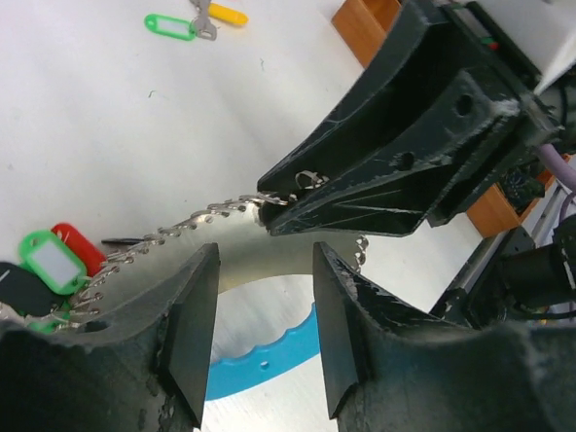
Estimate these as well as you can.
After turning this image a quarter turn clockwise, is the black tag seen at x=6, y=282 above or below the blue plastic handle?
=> Above
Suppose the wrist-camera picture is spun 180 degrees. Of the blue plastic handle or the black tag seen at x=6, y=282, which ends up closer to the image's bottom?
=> The black tag
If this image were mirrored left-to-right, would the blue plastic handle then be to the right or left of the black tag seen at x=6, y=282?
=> Left
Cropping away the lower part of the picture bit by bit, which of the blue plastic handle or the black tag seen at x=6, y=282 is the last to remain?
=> The black tag
